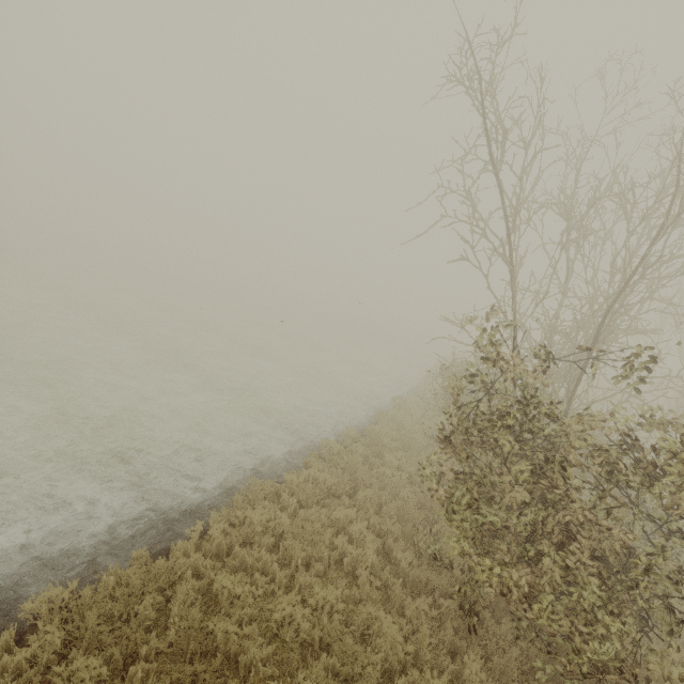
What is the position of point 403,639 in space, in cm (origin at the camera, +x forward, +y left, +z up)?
(532, -96, -463)

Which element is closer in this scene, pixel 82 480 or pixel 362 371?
pixel 82 480

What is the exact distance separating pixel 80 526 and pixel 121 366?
32.5 feet

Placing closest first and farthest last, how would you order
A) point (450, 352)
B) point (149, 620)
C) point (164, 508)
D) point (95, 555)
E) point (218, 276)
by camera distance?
1. point (149, 620)
2. point (95, 555)
3. point (164, 508)
4. point (450, 352)
5. point (218, 276)

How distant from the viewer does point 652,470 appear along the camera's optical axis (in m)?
4.42

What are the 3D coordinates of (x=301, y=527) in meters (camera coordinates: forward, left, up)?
(7.57, 0.89, -4.10)

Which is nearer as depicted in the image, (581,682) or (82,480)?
(581,682)

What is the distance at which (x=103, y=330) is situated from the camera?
62.1 ft

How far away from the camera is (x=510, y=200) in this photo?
7516 mm

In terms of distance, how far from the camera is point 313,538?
22.6 ft

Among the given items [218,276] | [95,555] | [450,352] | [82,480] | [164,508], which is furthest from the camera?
[218,276]

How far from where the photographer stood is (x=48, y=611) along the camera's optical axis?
4820 mm

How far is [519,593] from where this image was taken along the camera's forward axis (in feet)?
16.1

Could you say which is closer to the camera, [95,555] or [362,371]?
[95,555]

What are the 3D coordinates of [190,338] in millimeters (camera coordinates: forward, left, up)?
(21328, 9431, 233)

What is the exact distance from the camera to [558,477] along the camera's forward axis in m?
4.88

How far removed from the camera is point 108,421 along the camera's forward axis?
35.7ft

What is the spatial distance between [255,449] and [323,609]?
5.55 m

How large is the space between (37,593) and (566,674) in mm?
7783

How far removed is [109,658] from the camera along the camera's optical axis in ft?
15.1

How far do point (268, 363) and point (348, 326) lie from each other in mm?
17498
